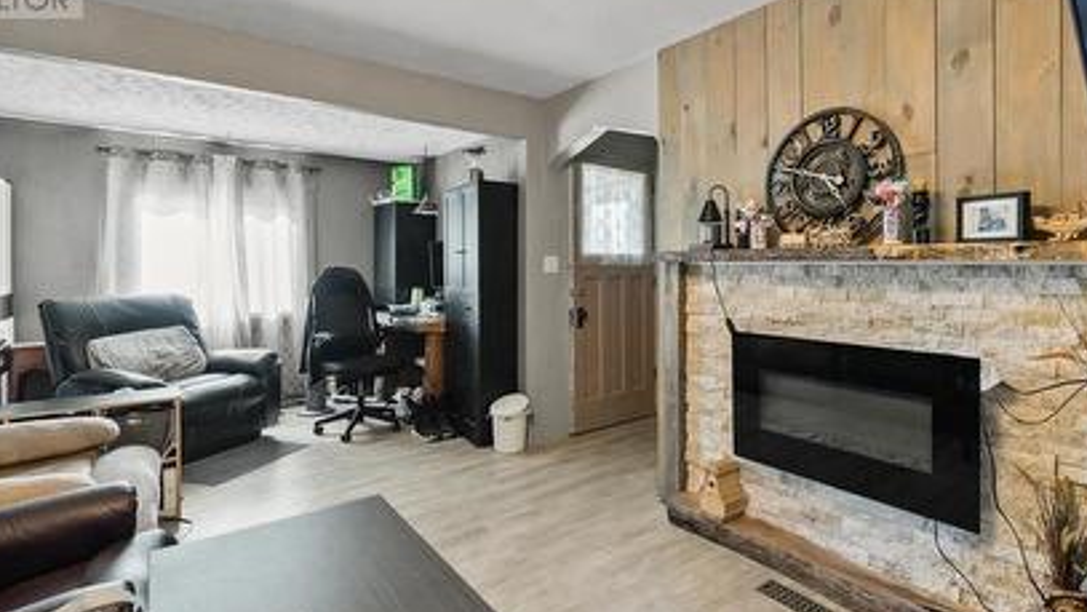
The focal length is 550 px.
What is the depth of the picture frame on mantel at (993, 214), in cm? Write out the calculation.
Edge pixels: (956, 217), (1029, 215)
Real span ≈ 23.6 cm
Span in pixels = √((1029 - 956)² + (217 - 215)²) = 73 px
Depth = focal length · real span / span in pixels = 550 · 23.6 / 73 = 177.8 cm
